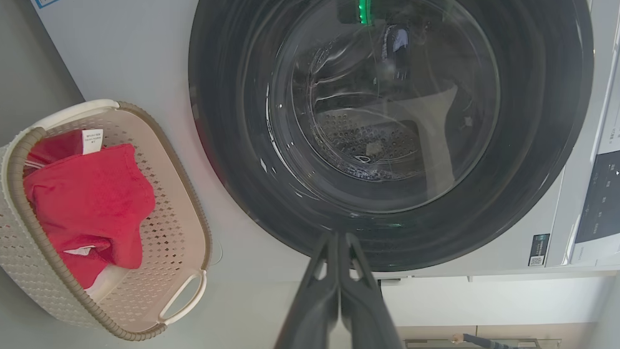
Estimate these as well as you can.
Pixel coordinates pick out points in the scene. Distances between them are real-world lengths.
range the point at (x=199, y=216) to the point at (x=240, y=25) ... 0.260 m
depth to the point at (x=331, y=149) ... 0.430 m
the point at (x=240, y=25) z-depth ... 0.334 m
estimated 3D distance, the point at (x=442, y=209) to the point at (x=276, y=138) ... 0.242 m
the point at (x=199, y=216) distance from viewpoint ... 0.453 m
